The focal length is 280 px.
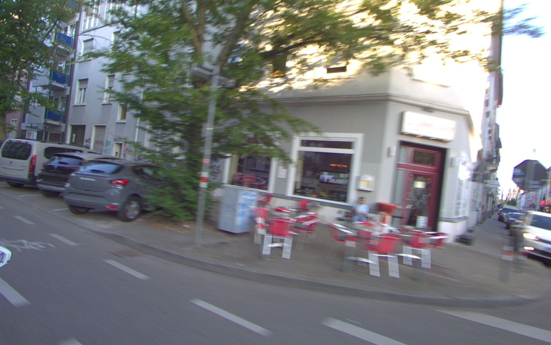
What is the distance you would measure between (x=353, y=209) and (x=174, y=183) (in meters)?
5.81

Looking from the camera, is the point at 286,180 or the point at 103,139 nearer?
the point at 286,180

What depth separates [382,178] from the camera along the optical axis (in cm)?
959

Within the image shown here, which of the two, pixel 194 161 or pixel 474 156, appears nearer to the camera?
pixel 194 161

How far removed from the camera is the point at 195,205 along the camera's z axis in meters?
6.96

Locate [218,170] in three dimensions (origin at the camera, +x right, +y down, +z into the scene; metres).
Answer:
(-2.79, -0.42, 13.48)

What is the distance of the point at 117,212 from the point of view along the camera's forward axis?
8.25 meters

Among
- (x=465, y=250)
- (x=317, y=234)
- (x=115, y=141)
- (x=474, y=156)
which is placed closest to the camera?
(x=317, y=234)

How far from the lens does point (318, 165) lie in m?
16.8

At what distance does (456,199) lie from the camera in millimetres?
10448

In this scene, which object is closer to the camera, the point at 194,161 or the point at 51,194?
the point at 194,161

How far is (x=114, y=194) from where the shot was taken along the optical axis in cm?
678

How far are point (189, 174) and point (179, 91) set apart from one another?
6.55 feet

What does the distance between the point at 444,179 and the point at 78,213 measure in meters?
11.5

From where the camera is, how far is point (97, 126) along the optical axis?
19872 millimetres

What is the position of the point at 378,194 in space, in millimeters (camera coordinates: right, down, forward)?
(3452, 467, 9621)

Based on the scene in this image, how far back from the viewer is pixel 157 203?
6.49 metres

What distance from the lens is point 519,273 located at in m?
7.34

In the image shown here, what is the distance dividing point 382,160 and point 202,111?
632 centimetres

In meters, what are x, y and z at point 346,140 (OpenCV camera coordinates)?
(2.55, -1.39, 10.30)

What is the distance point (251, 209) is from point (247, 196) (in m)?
0.35

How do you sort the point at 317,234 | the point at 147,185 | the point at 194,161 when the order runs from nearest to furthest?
the point at 147,185 < the point at 194,161 < the point at 317,234

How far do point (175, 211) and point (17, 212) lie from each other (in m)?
3.86
